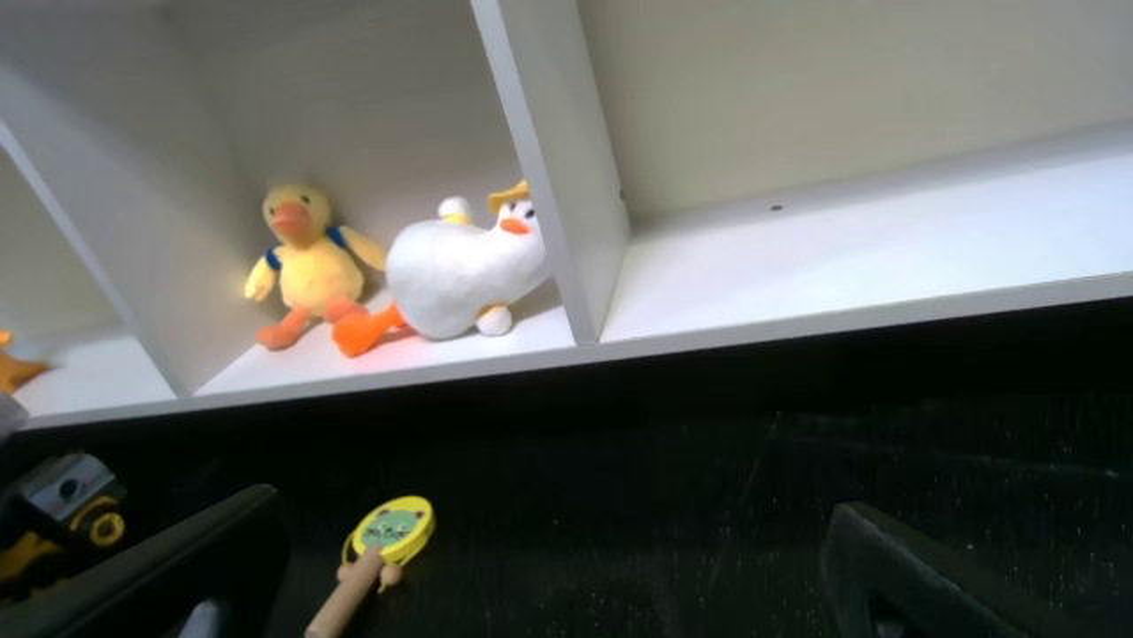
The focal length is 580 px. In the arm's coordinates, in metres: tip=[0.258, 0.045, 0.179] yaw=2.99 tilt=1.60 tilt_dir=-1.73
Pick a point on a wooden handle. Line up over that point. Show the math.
Wooden handle: at (356, 585)
Where the gripper would land: below the image
Error right in the image ~ -0.165 m
Error up in the image ~ 0.140 m
Image right, in the arm's axes = (cos(yaw), sin(yaw)) = (cos(2.99), sin(2.99)) = (-0.989, 0.151)
Image up, in the arm's axes = (-sin(yaw), cos(yaw)) = (-0.151, -0.989)
Move = error right * image right + error up * image up = -0.165 * (-0.989, 0.151) + 0.140 * (-0.151, -0.989) = (0.142, -0.163) m
Target = tip + move = (0.258, 0.045) + (0.142, -0.163) = (0.400, -0.118) m
Distance to move = sqrt(0.142**2 + (-0.163)**2) = 0.216 m
Lined up before the move (within 0.02 m)? 0.216 >= 0.02, so no
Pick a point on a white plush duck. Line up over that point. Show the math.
White plush duck: at (466, 268)
Where the gripper would land: below the image
Error right in the image ~ -0.076 m
Error up in the image ~ 0.252 m
Image right, in the arm's axes = (cos(yaw), sin(yaw)) = (cos(2.99), sin(2.99)) = (-0.989, 0.151)
Image up, in the arm's axes = (-sin(yaw), cos(yaw)) = (-0.151, -0.989)
Move = error right * image right + error up * image up = -0.076 * (-0.989, 0.151) + 0.252 * (-0.151, -0.989) = (0.037, -0.261) m
Target = tip + move = (0.258, 0.045) + (0.037, -0.261) = (0.295, -0.216) m
Distance to move = sqrt(0.037**2 + (-0.261)**2) = 0.264 m
Lined up before the move (within 0.02 m)? 0.264 >= 0.02, so no
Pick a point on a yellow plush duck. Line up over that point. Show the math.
Yellow plush duck: at (312, 264)
Where the gripper would land: below the image
Error right in the image ~ -0.223 m
Error up in the image ~ 0.353 m
Image right, in the arm's axes = (cos(yaw), sin(yaw)) = (cos(2.99), sin(2.99)) = (-0.989, 0.151)
Image up, in the arm's axes = (-sin(yaw), cos(yaw)) = (-0.151, -0.989)
Move = error right * image right + error up * image up = -0.223 * (-0.989, 0.151) + 0.353 * (-0.151, -0.989) = (0.167, -0.383) m
Target = tip + move = (0.258, 0.045) + (0.167, -0.383) = (0.425, -0.338) m
Distance to move = sqrt(0.167**2 + (-0.383)**2) = 0.418 m
Lined up before the move (within 0.02 m)? 0.418 >= 0.02, so no
